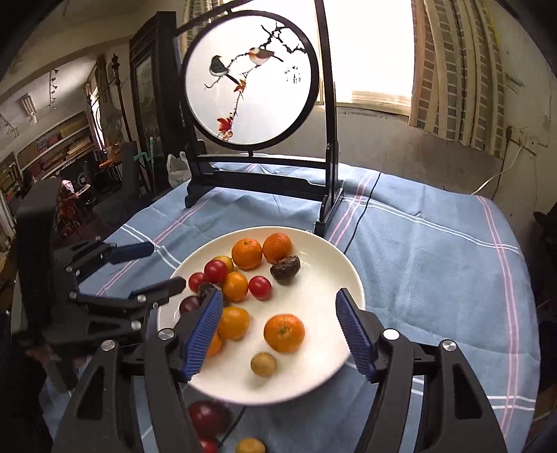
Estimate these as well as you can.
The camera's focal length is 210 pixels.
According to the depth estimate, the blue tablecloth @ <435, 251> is 297 millimeters from the camera.
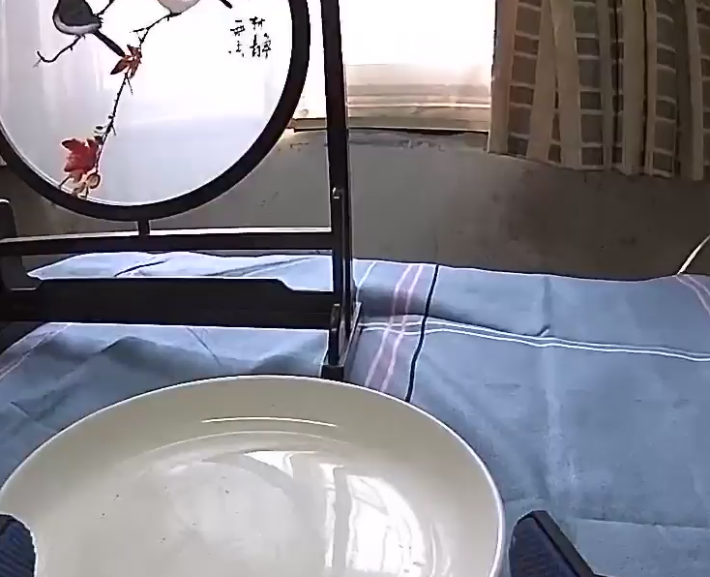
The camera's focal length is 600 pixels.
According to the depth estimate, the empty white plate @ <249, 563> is 269 millimeters from the camera.
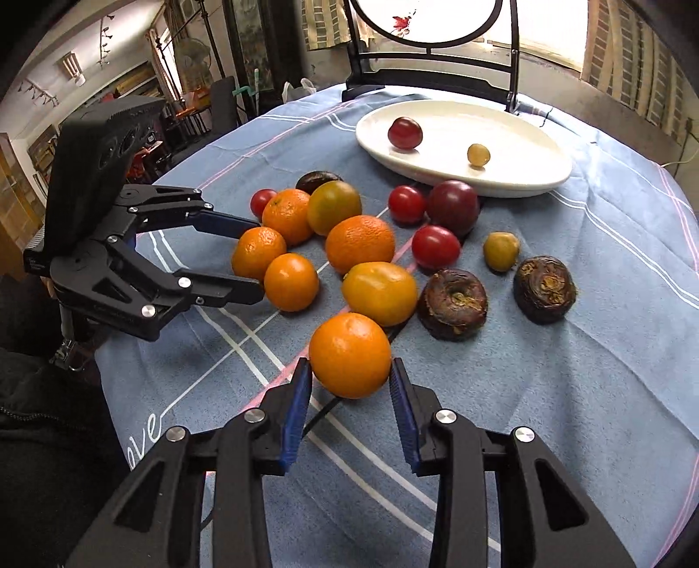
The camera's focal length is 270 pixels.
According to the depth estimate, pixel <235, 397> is 139 millimeters from the camera.
